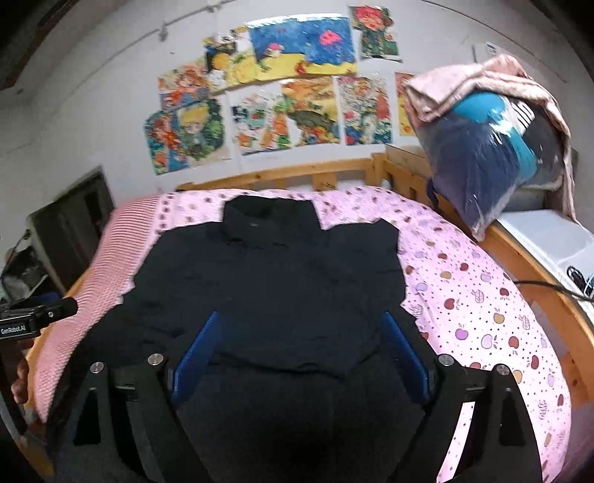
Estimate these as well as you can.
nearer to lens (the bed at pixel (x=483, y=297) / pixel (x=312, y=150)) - the bed at pixel (x=483, y=297)
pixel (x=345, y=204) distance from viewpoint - 0.595 m
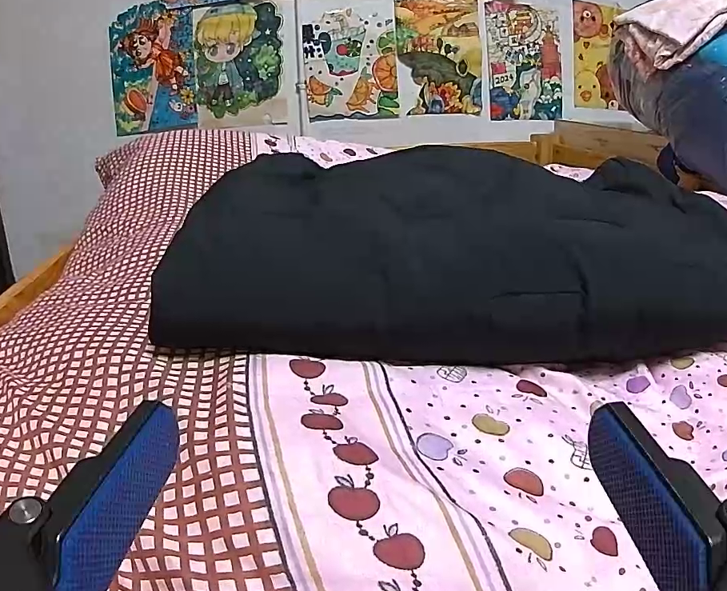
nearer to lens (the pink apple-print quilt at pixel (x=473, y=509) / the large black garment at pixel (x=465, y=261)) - the pink apple-print quilt
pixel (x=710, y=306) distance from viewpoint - 0.299 m
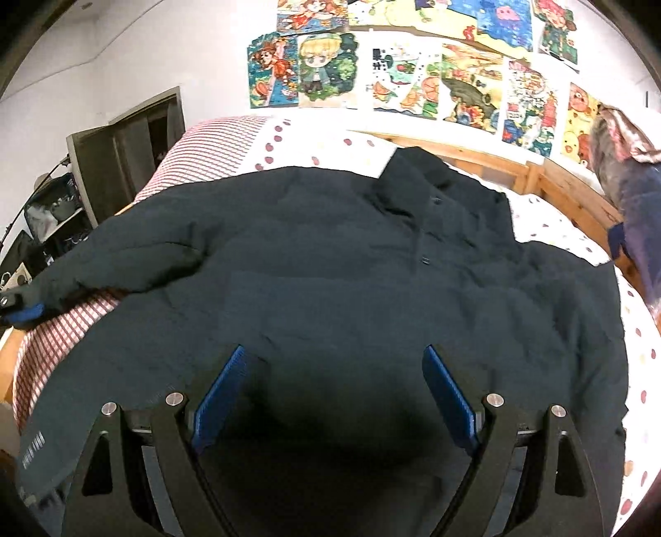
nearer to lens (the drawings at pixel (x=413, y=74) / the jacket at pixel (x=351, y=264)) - the jacket
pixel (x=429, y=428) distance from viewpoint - 0.141 m
